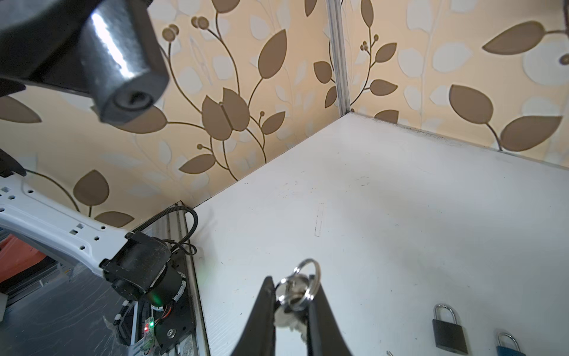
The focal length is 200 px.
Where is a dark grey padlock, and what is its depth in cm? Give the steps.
Pixel: (449, 334)
Edge pixels: (434, 332), (462, 328)
Size in the image = sqrt((462 - 434)^2 + (332 - 328)^2) = 28 px
Actual size: about 3.5 cm
Depth = focal length * actual size / size in the image = 200 * 3.5 / 28 = 25.0 cm
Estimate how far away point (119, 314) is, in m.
0.397
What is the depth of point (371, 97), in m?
0.741
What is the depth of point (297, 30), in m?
0.661
